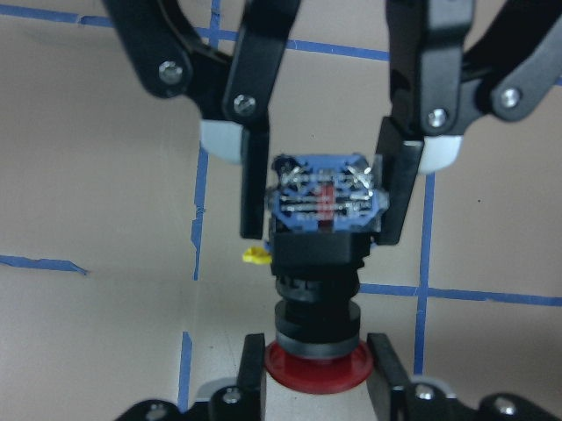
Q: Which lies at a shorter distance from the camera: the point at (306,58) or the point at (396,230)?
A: The point at (396,230) is the nearer one.
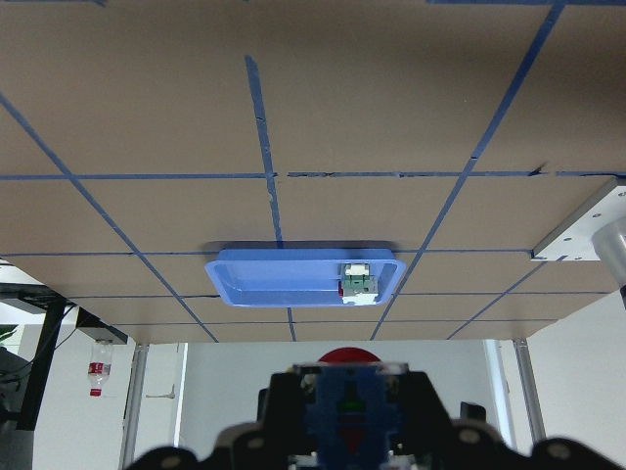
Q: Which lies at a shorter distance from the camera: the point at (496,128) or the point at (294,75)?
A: The point at (294,75) is the nearer one.
